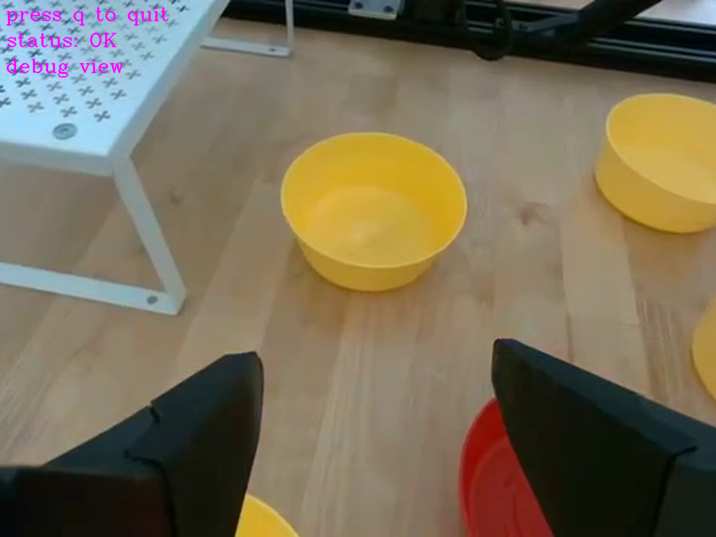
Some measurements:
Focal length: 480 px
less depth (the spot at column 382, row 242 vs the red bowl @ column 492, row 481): The red bowl @ column 492, row 481
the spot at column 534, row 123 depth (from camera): 44.1cm
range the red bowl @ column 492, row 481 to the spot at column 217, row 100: 37.6cm
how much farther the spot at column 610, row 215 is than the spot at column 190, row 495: 31.5cm
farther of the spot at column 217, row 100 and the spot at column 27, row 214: The spot at column 217, row 100
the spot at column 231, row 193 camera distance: 36.7cm
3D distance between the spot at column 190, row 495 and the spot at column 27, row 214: 36.2cm
